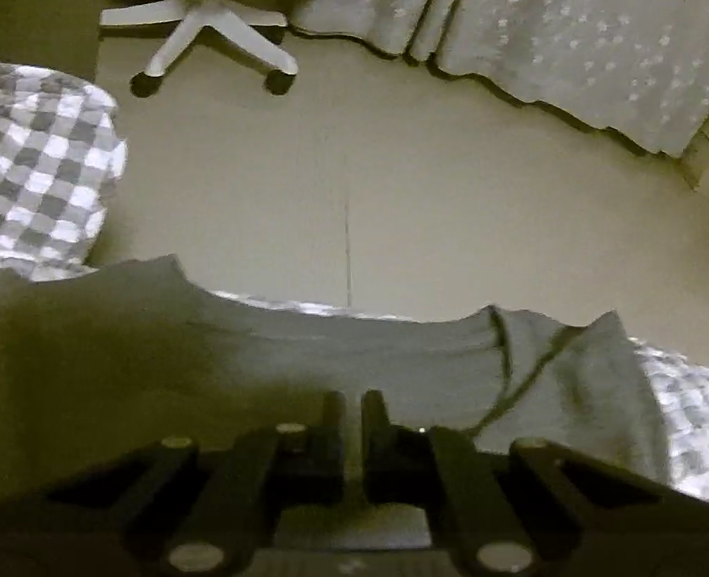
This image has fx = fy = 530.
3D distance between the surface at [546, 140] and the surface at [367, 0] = 70.2cm.
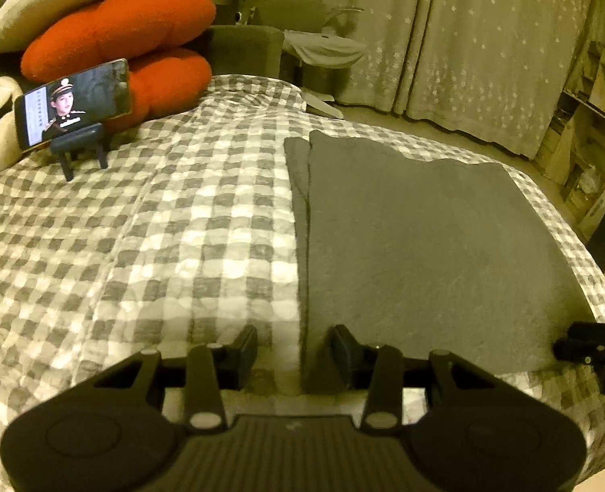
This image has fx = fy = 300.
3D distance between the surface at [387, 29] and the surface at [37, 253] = 197.3cm.
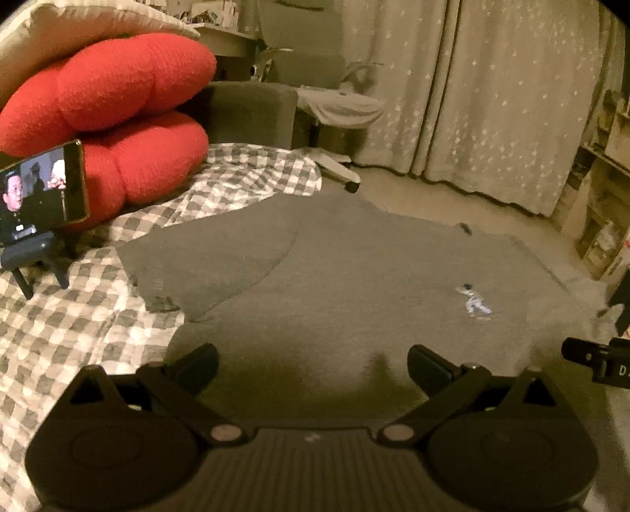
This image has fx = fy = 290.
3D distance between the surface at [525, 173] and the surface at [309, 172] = 184.1cm.
